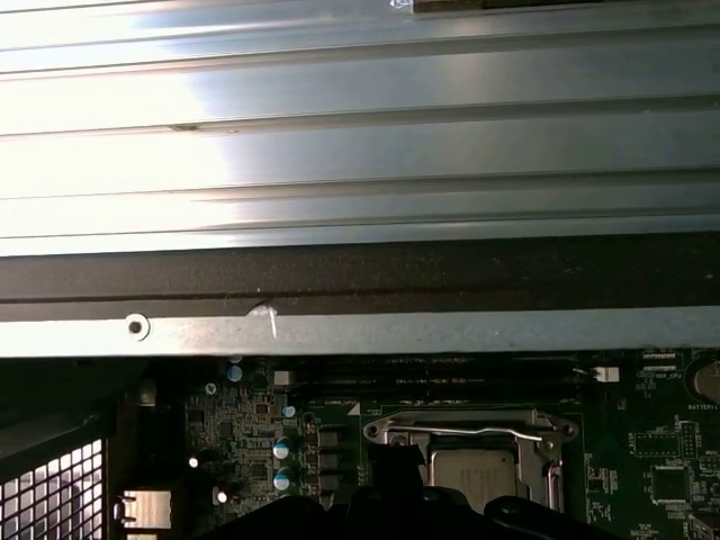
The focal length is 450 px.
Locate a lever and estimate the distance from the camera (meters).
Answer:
(465, 431), 0.214 meters

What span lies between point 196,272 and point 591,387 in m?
0.201

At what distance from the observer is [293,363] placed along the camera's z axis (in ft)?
0.703

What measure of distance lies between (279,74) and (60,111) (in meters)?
0.140

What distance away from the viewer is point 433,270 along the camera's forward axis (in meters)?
0.074

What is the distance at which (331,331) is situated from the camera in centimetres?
7.6

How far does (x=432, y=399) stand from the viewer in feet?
0.713

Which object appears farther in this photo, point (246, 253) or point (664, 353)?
point (664, 353)

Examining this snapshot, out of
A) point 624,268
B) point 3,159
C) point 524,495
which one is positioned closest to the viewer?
point 624,268

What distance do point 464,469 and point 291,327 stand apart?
6.55 inches

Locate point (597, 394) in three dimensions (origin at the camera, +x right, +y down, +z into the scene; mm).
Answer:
(114, 57, 212)

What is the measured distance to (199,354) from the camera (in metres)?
0.078

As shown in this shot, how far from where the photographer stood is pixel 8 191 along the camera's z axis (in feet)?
0.903

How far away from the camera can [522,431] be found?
8.26 inches

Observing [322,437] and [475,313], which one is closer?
[475,313]

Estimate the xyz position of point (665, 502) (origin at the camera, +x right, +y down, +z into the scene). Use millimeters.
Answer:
(144, 107, 207)

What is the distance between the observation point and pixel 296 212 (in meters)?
0.269
